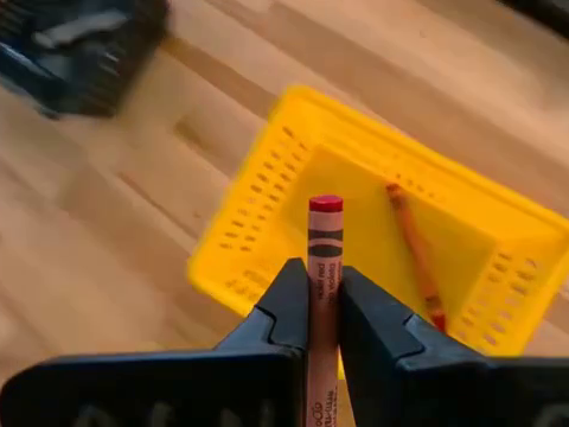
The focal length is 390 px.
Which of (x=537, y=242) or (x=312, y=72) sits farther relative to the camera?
(x=312, y=72)

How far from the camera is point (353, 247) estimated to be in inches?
9.30

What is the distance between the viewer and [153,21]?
0.812 feet

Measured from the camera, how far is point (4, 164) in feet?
0.947

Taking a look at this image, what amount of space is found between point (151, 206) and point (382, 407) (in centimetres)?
23.1

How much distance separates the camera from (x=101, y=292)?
268mm

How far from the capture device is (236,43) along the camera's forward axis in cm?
26.0

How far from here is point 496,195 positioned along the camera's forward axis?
0.172 meters

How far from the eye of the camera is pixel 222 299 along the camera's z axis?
0.632 ft

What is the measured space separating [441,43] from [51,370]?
0.261m

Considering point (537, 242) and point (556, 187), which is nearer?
point (537, 242)

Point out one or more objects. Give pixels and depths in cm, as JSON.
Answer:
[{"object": "black bin", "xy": [49, 48], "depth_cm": 28.2}, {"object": "yellow bin", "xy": [262, 225], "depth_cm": 23.6}, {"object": "red crayon", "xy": [324, 256], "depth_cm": 8.9}]

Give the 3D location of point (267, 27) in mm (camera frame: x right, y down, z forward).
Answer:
(-11, -124, 257)

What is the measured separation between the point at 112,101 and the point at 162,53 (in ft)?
0.160

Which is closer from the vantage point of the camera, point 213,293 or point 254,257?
point 213,293

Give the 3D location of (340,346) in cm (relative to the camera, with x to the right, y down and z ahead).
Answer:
(1.3, 3.2, 9.1)

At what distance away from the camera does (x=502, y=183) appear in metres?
0.224

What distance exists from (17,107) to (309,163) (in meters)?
0.226
